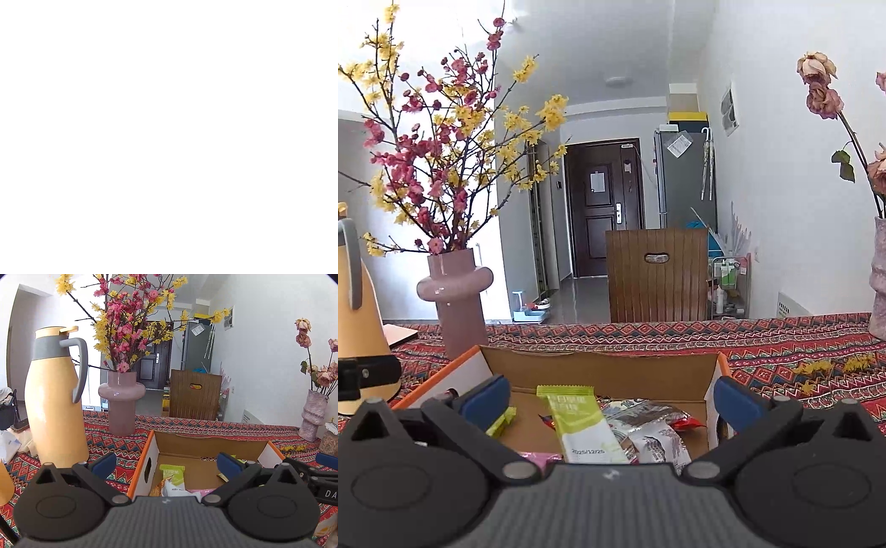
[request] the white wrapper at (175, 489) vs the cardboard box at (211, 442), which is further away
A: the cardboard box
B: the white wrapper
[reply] A
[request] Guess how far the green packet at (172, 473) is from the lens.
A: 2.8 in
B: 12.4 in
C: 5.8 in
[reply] B
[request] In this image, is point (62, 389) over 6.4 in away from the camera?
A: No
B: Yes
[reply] B
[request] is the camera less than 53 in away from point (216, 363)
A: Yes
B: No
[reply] B
